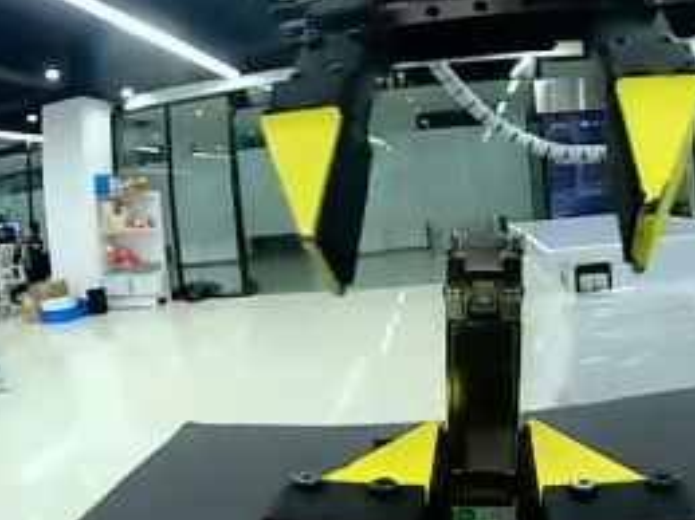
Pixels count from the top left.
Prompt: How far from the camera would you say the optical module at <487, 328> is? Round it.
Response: 10 cm.

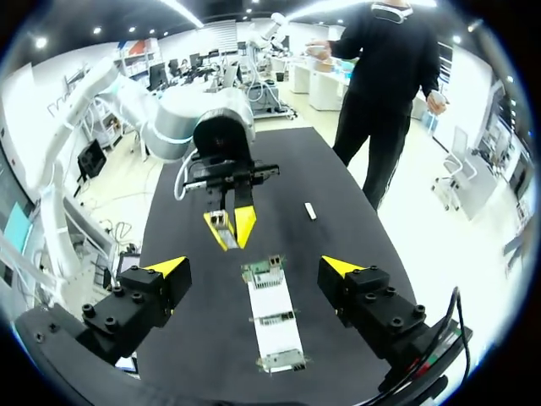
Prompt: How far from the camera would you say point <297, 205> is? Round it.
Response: 48 cm.

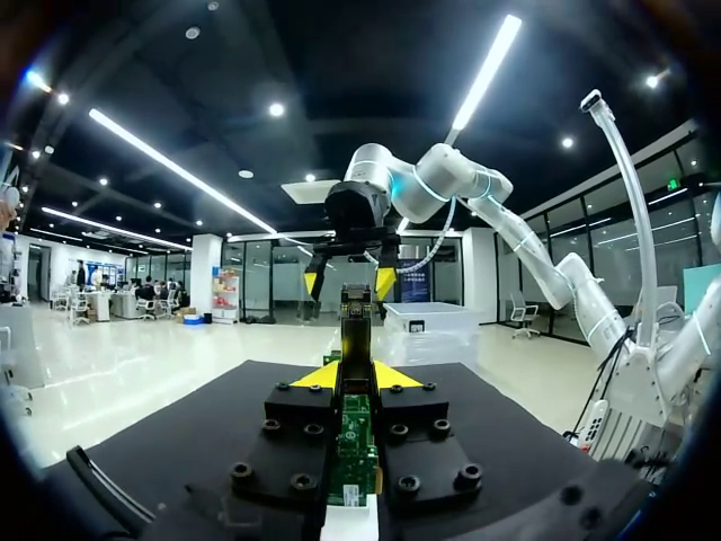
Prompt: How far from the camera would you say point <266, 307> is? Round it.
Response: 566 cm.

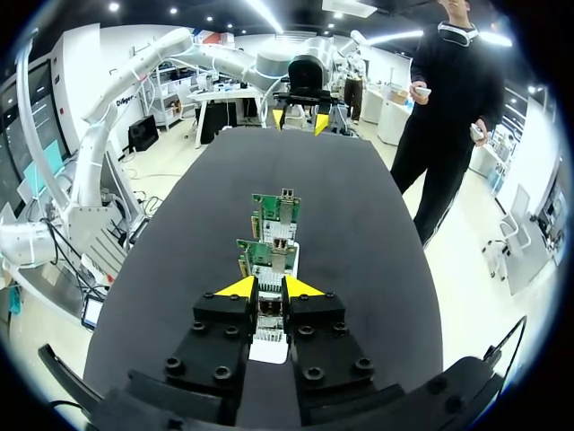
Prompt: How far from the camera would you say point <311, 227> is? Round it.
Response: 40 cm.

